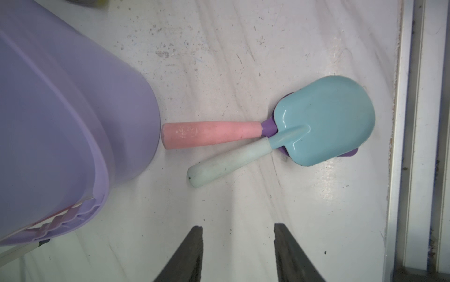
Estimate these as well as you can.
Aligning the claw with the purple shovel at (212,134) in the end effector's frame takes 2.0 cm to the left and 2.5 cm up.
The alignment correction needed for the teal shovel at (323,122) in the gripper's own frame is 8.8 cm to the right and 3.5 cm up.
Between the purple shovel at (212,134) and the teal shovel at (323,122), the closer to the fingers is the purple shovel.
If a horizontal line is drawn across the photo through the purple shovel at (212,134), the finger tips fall below it.
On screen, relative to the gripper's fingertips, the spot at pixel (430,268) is lower.
